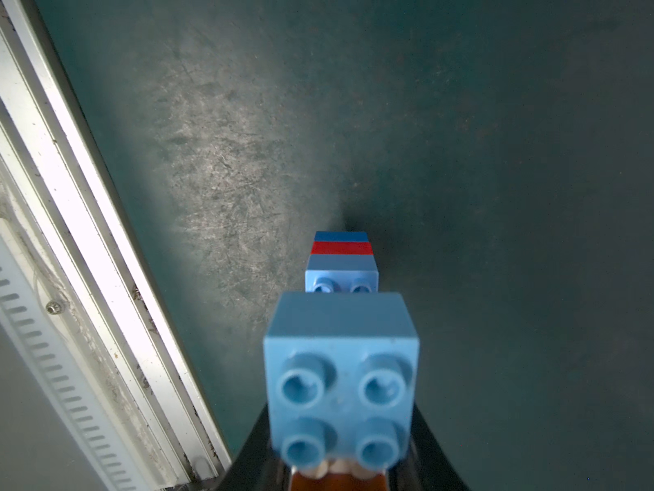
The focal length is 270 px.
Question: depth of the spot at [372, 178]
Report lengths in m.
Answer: 0.199

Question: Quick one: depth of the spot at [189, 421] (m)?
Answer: 0.266

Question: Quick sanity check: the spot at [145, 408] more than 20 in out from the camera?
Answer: Nope

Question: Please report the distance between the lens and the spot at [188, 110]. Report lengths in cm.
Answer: 18.6

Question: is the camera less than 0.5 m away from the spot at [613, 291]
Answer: Yep

